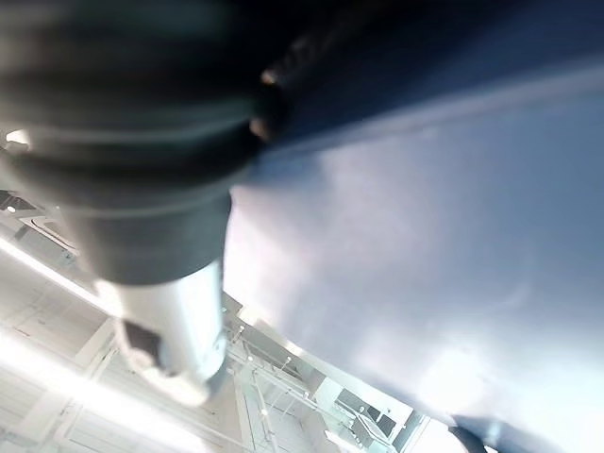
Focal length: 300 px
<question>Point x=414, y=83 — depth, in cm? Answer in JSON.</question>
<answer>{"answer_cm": 8.1}</answer>
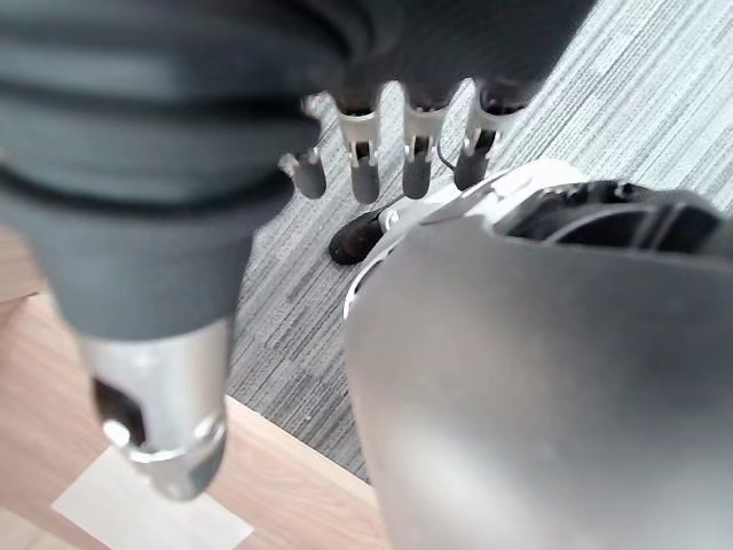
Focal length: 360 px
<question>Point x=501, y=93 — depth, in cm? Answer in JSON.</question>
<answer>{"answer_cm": 10.8}</answer>
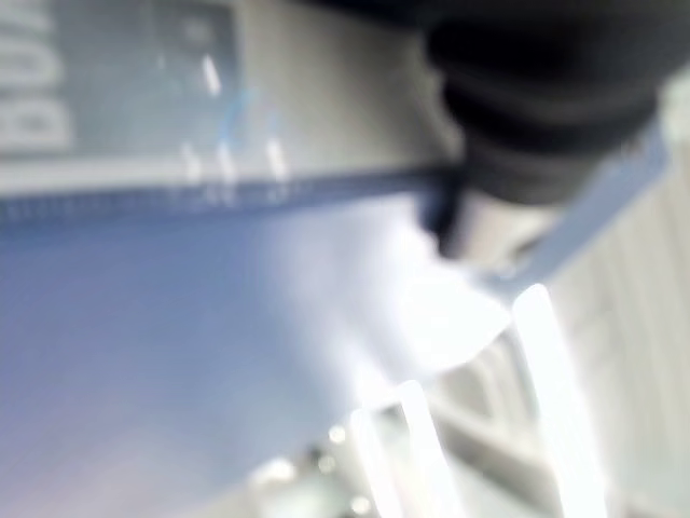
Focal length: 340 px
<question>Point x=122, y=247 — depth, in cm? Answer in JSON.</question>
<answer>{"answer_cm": 8.7}</answer>
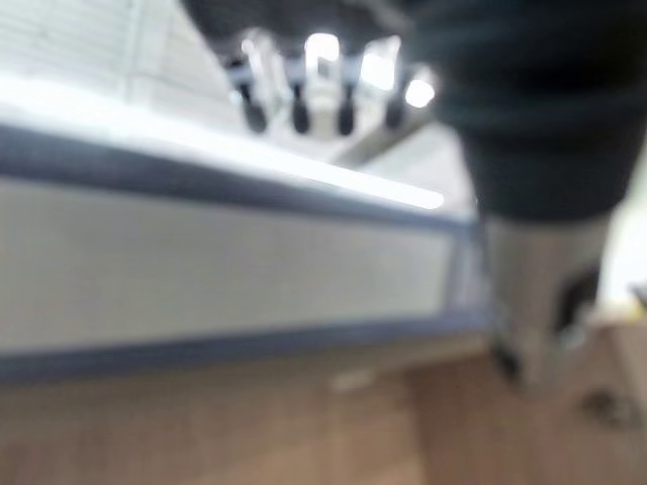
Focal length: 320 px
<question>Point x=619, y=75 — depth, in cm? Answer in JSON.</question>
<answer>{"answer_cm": 6.4}</answer>
